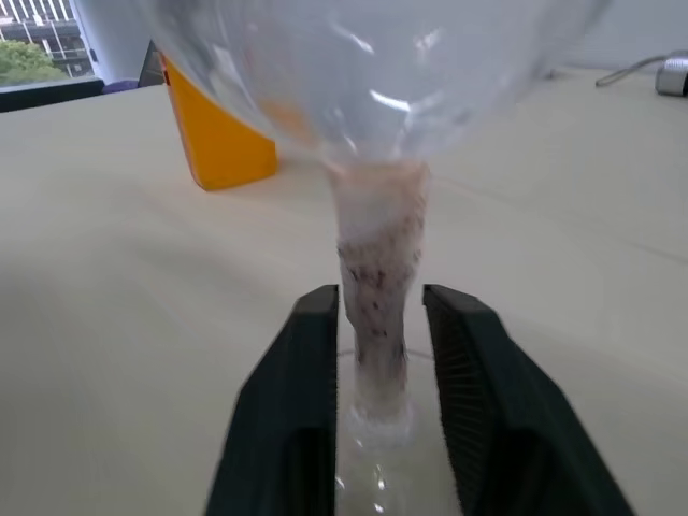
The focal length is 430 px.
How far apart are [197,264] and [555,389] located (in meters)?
0.180

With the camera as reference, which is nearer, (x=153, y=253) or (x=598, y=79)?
(x=153, y=253)

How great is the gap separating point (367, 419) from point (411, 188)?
0.216ft

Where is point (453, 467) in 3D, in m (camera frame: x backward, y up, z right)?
(-0.079, -0.040, 0.022)

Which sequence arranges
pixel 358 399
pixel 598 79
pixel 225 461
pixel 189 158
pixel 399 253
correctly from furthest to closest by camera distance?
pixel 598 79
pixel 189 158
pixel 358 399
pixel 399 253
pixel 225 461

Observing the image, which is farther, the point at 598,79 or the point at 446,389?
the point at 598,79

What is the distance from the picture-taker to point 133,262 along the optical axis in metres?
0.218

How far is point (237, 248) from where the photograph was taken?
0.731 feet

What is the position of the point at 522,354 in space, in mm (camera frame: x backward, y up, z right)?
(-71, -16, 31)

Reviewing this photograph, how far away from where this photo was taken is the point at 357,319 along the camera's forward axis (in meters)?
0.089

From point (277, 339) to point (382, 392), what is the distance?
3.9 centimetres

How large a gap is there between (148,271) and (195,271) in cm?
2.4

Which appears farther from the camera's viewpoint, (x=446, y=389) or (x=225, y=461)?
(x=446, y=389)

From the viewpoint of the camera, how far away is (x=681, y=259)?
0.187 metres

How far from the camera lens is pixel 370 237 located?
77 mm

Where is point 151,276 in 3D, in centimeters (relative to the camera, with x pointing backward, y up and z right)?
(-20.4, -0.9, -9.0)

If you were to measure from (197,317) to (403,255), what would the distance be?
12.1 cm

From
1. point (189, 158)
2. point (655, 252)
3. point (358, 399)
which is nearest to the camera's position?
point (358, 399)

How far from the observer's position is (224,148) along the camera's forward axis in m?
0.270

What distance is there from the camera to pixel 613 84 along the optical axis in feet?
1.610

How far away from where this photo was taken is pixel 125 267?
21.4cm

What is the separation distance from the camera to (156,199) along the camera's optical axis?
0.291 metres

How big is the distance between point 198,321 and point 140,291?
0.042 meters
